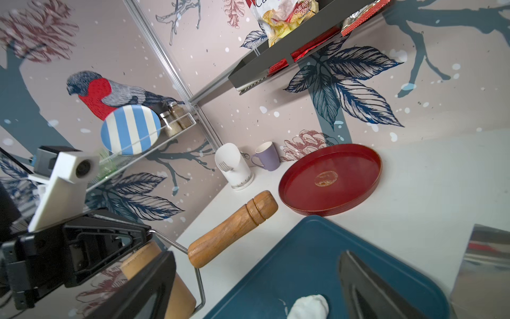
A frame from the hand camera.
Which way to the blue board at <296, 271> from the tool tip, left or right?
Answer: right
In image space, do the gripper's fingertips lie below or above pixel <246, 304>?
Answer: above
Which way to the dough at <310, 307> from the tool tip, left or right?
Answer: right
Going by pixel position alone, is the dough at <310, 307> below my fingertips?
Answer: yes
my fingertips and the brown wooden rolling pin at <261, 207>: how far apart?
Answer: 10.3 cm
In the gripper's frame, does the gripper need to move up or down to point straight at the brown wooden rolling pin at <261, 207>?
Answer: down
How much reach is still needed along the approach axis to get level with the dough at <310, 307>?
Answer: 9.4 cm
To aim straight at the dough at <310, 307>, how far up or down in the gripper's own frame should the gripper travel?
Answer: down 24.0 cm
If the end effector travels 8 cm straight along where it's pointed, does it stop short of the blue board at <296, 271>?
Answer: yes
